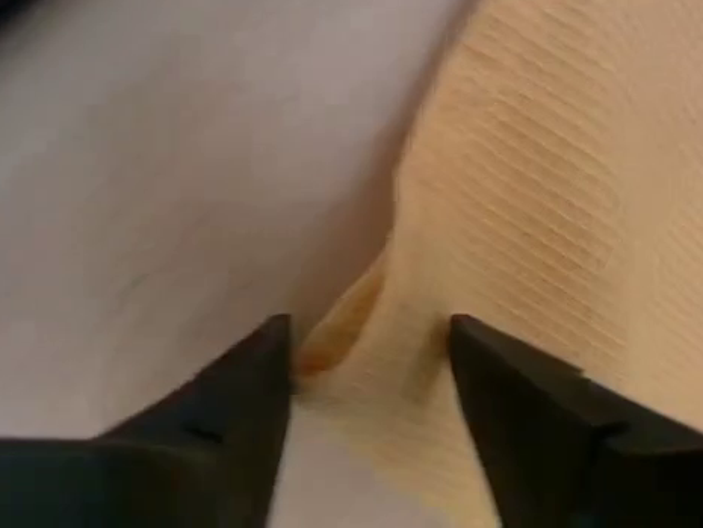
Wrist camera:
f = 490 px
Q: Along the approach direction, how far is the towel near x=602, y=226 past the fingertips? Use inches. Use a full sentence.
A: The approach depth from the fingertips to the towel near x=602, y=226 is about 1.0 inches.
Q: need to line up on the towel near x=602, y=226, how much each way
Use inches. Use a full sentence.
A: In the wrist camera view, aligning the jaws with the towel near x=602, y=226 takes a move of 2.4 inches right and 0.8 inches up.
